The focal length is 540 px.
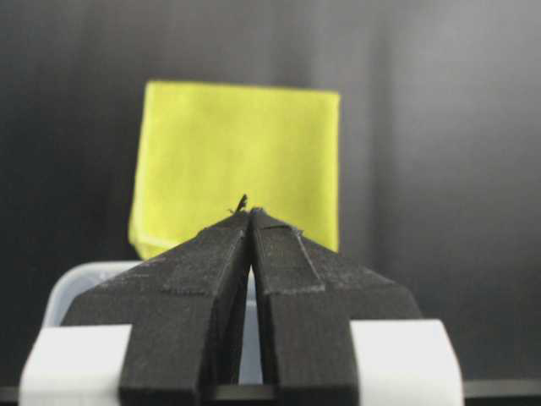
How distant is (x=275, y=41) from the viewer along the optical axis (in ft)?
1.466

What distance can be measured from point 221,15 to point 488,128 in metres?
0.238

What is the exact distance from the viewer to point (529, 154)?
42.4cm

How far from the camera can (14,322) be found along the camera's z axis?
376mm

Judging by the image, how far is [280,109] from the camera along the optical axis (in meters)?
0.421

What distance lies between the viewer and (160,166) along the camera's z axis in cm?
40.3

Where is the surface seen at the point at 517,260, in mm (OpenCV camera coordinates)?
(191, 45, 397)

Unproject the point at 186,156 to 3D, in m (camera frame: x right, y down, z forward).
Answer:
(-0.056, -0.033, 0.405)

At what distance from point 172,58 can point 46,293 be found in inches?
8.16

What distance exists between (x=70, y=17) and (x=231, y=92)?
154mm

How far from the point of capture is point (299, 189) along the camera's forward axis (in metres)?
0.400

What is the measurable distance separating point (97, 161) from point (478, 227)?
29.4 cm

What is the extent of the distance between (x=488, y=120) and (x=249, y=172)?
0.198m

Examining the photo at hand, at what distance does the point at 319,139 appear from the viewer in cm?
41.4

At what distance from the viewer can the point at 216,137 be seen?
0.411 metres

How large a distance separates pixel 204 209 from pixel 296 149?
8.4 cm

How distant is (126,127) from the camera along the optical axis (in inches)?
16.60

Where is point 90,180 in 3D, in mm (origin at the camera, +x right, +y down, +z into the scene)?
(-129, -14, 408)
